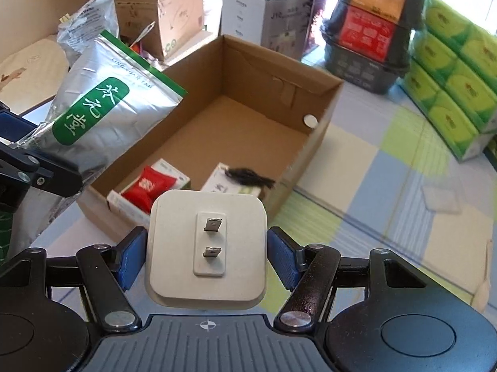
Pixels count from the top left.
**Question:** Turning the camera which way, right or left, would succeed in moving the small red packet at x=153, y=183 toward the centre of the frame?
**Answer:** left

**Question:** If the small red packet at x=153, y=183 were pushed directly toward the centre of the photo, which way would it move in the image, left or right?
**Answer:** right

